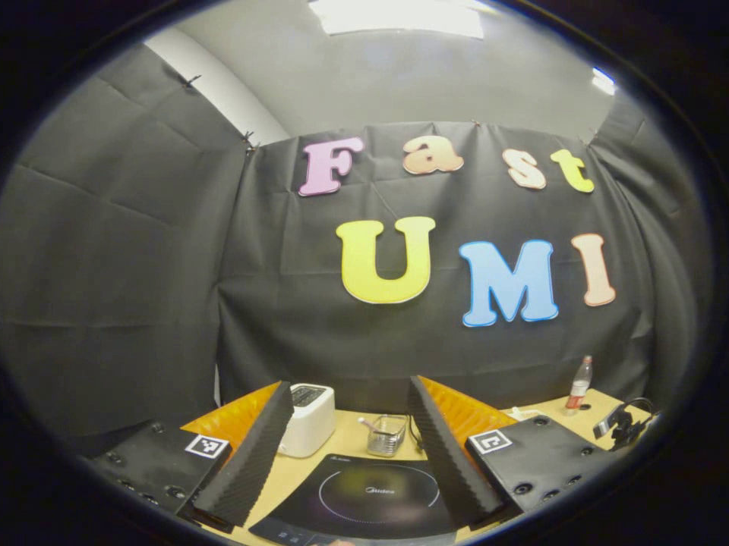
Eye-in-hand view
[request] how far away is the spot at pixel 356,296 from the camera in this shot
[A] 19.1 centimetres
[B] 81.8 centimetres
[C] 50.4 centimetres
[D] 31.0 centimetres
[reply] [B]
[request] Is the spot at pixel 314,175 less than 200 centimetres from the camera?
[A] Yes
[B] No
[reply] [A]
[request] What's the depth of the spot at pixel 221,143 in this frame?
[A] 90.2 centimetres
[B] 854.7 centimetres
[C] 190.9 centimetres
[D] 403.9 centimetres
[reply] [A]
